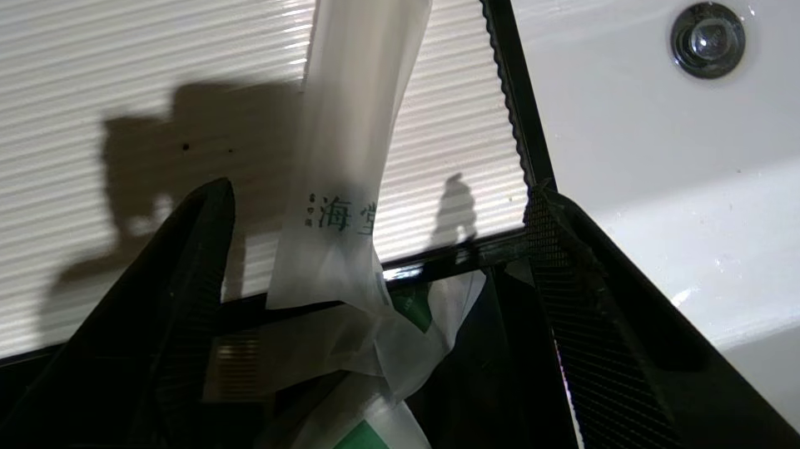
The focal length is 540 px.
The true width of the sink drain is 5.6 cm.
